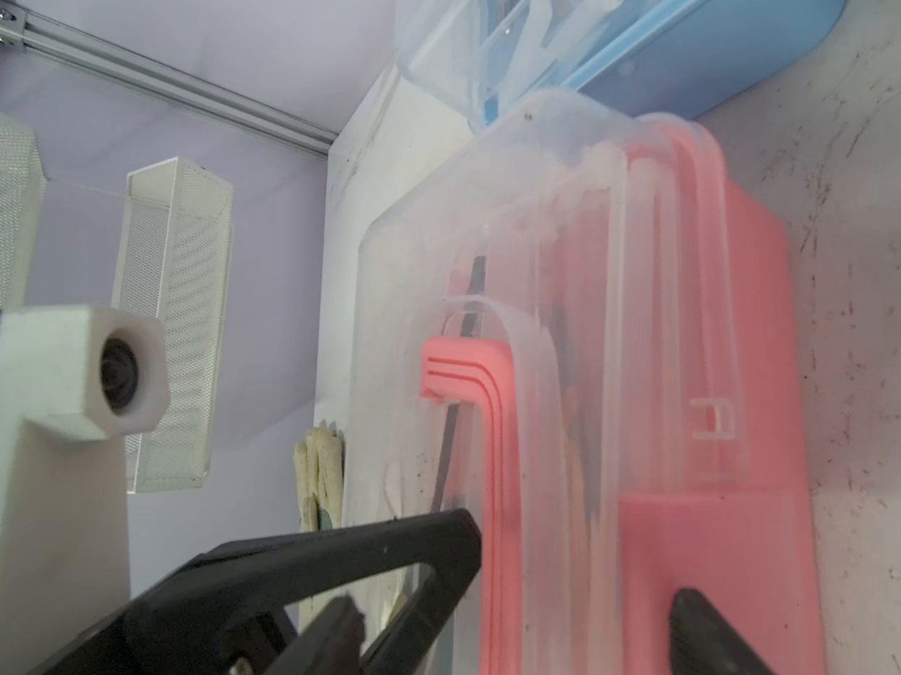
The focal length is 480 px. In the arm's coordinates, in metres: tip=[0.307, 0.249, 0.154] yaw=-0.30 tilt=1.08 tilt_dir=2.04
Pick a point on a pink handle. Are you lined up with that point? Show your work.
Pink handle: at (468, 366)
Spot straight below the gripper: (599, 602)
Gap right in the picture ~ -0.043 m
Gap up in the picture ~ 0.057 m
Picture right, in the arm's axes = (cos(yaw), sin(yaw)) = (cos(-0.30), sin(-0.30)) = (0.955, -0.296)
Picture up, in the arm's axes = (-sin(yaw), cos(yaw)) = (0.296, 0.955)
Move = gap right * picture right + gap up * picture up = -0.043 * (0.955, -0.296) + 0.057 * (0.296, 0.955) = (-0.024, 0.067) m
Target = tip + move = (0.307, 0.249) + (-0.024, 0.067) = (0.283, 0.316) m
Distance to move = sqrt((-0.024)**2 + 0.067**2) = 0.071 m
Lined up (within 0.02 m)? 0.071 >= 0.02, so no
